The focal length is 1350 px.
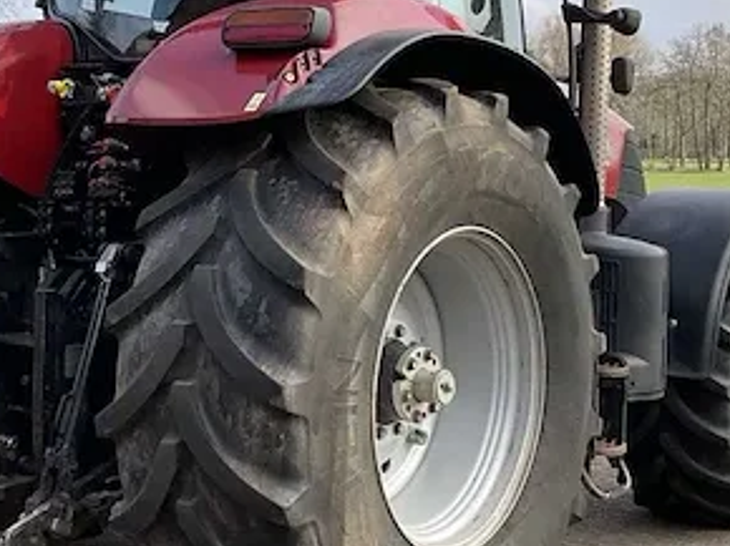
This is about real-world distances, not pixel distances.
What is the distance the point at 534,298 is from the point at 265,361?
1.15 m

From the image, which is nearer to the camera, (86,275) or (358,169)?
(358,169)

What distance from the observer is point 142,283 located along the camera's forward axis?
122 inches

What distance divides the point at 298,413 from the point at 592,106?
2441mm

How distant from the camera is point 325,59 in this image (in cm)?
316

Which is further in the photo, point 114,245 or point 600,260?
point 600,260

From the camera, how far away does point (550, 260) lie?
12.6 ft

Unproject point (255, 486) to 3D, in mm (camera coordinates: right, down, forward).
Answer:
(-238, 462, 2942)

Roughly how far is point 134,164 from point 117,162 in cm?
5

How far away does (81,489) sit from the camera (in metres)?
3.42

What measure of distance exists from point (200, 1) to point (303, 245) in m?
1.41

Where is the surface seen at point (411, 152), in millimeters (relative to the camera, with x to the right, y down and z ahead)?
(111, -291, 3254)

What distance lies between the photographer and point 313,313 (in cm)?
299

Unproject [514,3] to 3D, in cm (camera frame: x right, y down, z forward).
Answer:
(54, -96, 483)

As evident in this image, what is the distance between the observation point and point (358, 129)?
323 cm

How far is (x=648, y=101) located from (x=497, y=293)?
61806mm

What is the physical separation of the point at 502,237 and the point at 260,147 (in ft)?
2.68

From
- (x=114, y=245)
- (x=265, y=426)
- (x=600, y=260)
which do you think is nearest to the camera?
(x=265, y=426)

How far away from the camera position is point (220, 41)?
329cm

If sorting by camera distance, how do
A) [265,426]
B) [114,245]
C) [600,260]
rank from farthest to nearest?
1. [600,260]
2. [114,245]
3. [265,426]

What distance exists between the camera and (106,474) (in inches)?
137

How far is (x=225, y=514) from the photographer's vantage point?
3001 mm

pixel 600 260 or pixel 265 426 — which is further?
pixel 600 260
